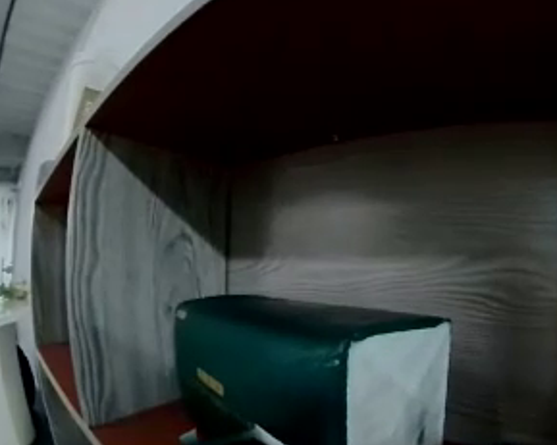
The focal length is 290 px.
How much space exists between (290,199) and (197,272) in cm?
10.3

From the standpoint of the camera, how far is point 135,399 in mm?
203

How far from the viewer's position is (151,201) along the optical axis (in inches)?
9.50

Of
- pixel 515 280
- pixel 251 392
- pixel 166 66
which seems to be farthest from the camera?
pixel 166 66

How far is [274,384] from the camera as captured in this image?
8.6 cm

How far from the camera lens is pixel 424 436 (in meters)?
0.085

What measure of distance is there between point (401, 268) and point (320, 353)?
109mm

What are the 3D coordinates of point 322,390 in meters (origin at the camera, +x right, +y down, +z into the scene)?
(0.011, 0.051, 0.080)

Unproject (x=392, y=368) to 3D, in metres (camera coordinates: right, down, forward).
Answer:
(0.039, 0.052, 0.089)

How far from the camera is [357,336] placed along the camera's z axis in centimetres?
8.2

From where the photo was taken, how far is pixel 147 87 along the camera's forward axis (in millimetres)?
167

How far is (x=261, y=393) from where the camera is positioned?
93 mm

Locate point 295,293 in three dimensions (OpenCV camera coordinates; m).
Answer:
(0.012, 0.055, 0.227)

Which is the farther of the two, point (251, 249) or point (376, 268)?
point (251, 249)

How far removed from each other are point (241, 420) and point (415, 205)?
0.155 metres

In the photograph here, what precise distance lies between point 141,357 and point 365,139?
9.11 inches

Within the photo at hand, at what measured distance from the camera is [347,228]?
0.203 meters

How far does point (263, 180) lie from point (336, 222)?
0.289 ft

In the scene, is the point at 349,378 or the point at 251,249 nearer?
the point at 349,378

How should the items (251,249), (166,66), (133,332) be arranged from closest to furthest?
1. (166,66)
2. (133,332)
3. (251,249)

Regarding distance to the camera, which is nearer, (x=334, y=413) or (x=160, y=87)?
(x=334, y=413)

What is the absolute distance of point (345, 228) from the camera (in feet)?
0.668

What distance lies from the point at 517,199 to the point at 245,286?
226 mm
